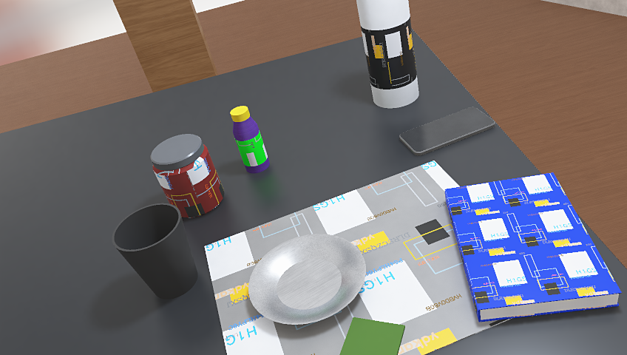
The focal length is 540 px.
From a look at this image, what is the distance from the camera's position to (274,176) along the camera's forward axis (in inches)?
35.89

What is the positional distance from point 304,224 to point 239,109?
9.19 inches

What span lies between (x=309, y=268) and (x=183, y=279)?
169 mm

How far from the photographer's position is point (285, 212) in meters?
0.826

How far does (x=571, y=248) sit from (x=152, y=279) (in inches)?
20.34

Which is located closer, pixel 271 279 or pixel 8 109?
pixel 271 279

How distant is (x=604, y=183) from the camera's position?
196.7 centimetres

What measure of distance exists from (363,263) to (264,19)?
3.874 metres

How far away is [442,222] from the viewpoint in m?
0.732

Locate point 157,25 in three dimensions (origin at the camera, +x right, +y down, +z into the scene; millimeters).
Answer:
(-758, -740, 2614)

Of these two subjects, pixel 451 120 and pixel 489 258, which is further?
pixel 451 120

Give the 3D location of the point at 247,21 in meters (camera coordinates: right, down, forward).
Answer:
(-0.533, -1.254, 4.321)

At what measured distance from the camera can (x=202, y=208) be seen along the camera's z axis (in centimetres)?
85.4

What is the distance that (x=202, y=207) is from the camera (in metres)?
0.852

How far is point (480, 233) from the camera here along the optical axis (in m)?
0.670

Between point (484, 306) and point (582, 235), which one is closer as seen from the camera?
point (484, 306)

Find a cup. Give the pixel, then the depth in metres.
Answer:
[160,258], 0.676 metres

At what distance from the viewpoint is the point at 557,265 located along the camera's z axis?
604 mm

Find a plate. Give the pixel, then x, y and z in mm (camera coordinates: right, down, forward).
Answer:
[307, 279], at (-8, 132, 696)
